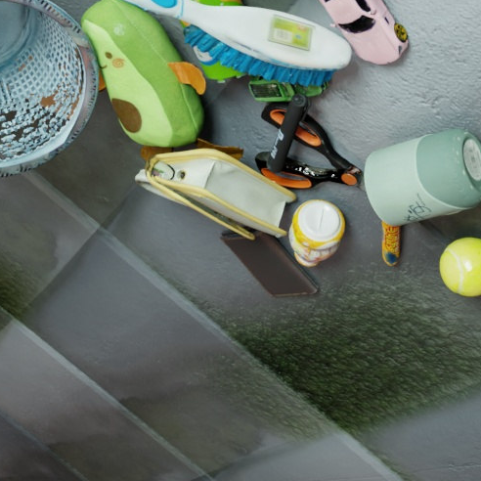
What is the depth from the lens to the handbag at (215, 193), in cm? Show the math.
Edges: (146, 162), (286, 231)
True size across the line of sight: about 19.0 cm
Size in the image = sqrt((286 - 146)^2 + (231 - 162)^2) = 156 px
Focal length: about 900 px
Depth = focal length * true size / size in the image = 900 * 19.0 / 156 = 109.6 cm
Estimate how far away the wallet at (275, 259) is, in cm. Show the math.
Edges: (221, 234), (316, 292)
True size across the line of sight: about 15.1 cm
Size in the image = sqrt((316 - 221)^2 + (292 - 234)^2) = 111 px
Depth = focal length * true size / size in the image = 900 * 15.1 / 111 = 122.4 cm
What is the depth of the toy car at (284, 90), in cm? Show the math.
Edges: (248, 83), (326, 88)
True size across the line of sight: about 8.4 cm
Size in the image = sqrt((326 - 248)^2 + (88 - 83)^2) = 78 px
Depth = focal length * true size / size in the image = 900 * 8.4 / 78 = 96.9 cm
